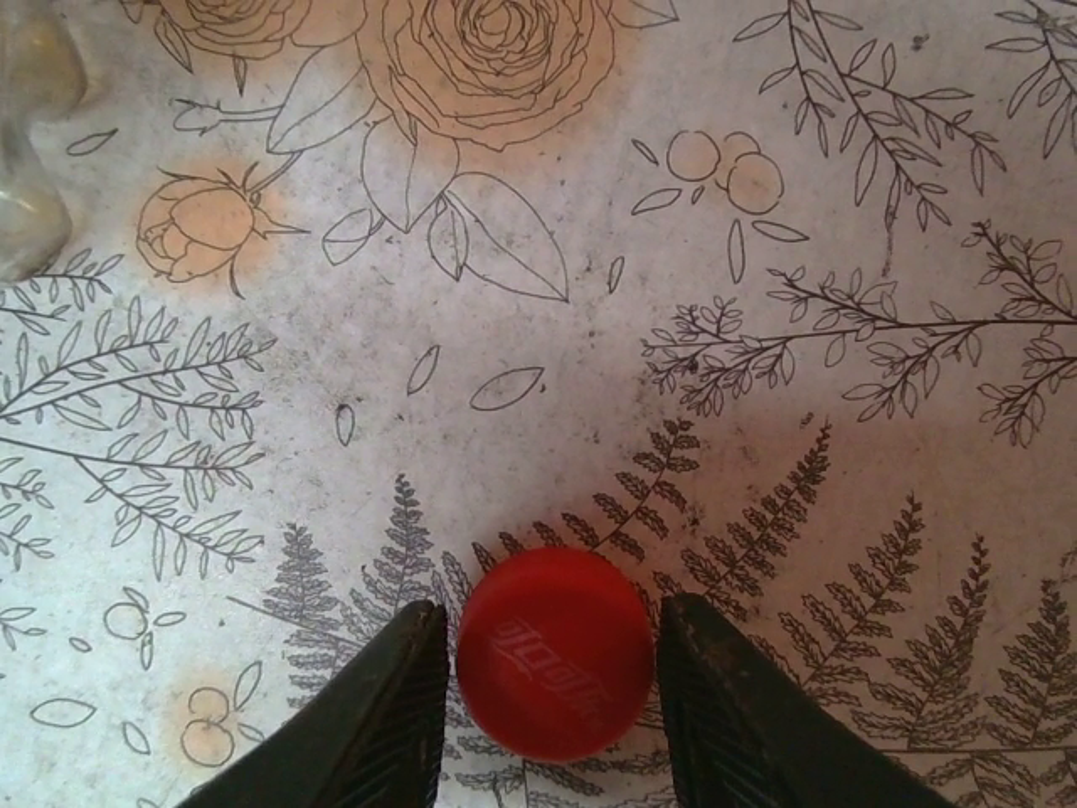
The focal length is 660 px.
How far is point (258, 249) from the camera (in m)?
0.10
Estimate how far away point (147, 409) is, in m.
0.10
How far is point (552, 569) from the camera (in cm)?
9.5
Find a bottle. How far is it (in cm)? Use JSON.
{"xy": [42, 74], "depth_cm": 10.3}
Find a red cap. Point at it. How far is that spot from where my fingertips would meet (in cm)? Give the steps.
Where the fingertips would meet: at (554, 629), depth ≈ 9.6 cm
Red cap: at (556, 655), depth ≈ 9.0 cm
Forward = object depth - fingertip depth = 9.0 - 9.6 = -0.6 cm
Right of the fingertips ≈ 0.0 cm
Down from the fingertips ≈ 0.2 cm
Straight-line distance = √(forward² + right² + down²) = √((-0.6)² + 0.0² + 0.2²) = 0.6 cm
